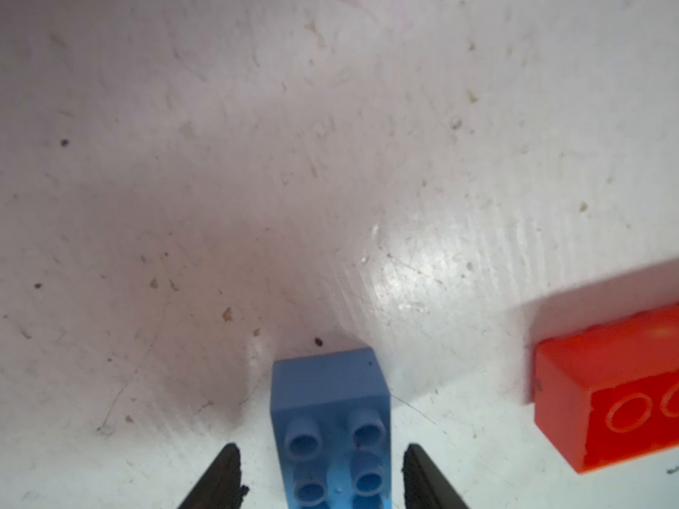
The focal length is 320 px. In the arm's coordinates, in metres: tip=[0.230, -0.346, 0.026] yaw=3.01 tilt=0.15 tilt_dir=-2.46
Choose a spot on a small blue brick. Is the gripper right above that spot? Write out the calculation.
Small blue brick: at (330, 394)
Spot straight below the gripper: (319, 468)
Offset right in the image ≈ 0.003 m
Offset up in the image ≈ 0.026 m
Image right, in the arm's axes = (cos(yaw), sin(yaw)) = (cos(3.01), sin(3.01)) = (-0.991, 0.131)
Image up, in the arm's axes = (-sin(yaw), cos(yaw)) = (-0.131, -0.991)
Move = offset right × image right + offset up × image up = 0.003 × (-0.991, 0.131) + 0.026 × (-0.131, -0.991) = (-0.006, -0.025) m
Goal = tip + move = (0.230, -0.346) + (-0.006, -0.025) = (0.224, -0.371) m
Distance to move = √((-0.006)² + (-0.025)²) = 0.026 m
Lined up (within 0.02 m)? 0.026 ≥ 0.02, so no
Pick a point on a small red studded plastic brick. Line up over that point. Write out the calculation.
Small red studded plastic brick: at (662, 378)
Spot straight below the gripper: (319, 468)
Offset right in the image ≈ 0.094 m
Offset up in the image ≈ 0.026 m
Image right, in the arm's axes = (cos(yaw), sin(yaw)) = (cos(3.01), sin(3.01)) = (-0.991, 0.131)
Image up, in the arm's axes = (-sin(yaw), cos(yaw)) = (-0.131, -0.991)
Move = offset right × image right + offset up × image up = 0.094 × (-0.991, 0.131) + 0.026 × (-0.131, -0.991) = (-0.097, -0.013) m
Goal = tip + move = (0.230, -0.346) + (-0.097, -0.013) = (0.133, -0.359) m
Distance to move = √((-0.097)² + (-0.013)²) = 0.098 m
Lined up to begin with (within 0.02 m)? 0.098 ≥ 0.02, so no
